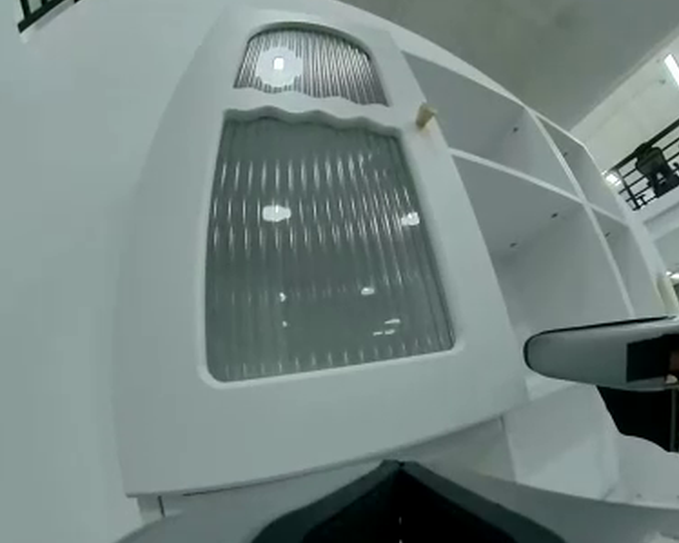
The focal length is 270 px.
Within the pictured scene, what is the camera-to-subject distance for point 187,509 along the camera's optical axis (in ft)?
0.39

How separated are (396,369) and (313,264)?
9.7cm

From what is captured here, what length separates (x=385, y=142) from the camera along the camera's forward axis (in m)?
0.29

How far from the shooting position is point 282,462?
133 mm

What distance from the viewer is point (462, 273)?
0.22m

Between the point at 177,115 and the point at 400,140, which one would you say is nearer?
the point at 177,115

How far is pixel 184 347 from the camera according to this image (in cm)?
15.2

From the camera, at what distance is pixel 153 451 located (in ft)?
0.39

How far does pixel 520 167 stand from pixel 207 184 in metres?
0.68

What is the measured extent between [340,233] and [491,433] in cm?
21.8

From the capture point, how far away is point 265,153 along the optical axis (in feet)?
0.81

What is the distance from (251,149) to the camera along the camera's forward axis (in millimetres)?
245

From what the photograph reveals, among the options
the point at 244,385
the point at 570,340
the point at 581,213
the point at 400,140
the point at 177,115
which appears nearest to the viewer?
the point at 570,340

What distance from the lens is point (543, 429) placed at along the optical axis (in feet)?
1.42

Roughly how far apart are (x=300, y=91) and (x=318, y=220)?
176 mm

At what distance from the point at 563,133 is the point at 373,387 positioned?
0.88 meters

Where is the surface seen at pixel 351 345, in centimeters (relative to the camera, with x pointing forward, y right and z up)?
(18.3, 0.7, -5.1)

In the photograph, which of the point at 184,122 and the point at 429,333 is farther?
the point at 184,122

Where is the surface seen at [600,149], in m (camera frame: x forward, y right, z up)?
(3.592, 4.497, 2.526)

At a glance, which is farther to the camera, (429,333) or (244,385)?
(429,333)

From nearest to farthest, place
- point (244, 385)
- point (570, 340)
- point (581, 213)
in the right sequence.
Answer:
point (570, 340)
point (244, 385)
point (581, 213)

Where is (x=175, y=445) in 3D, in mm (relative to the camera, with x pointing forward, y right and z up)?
(125, -96, -90)

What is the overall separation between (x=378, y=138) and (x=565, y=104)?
17.860 feet
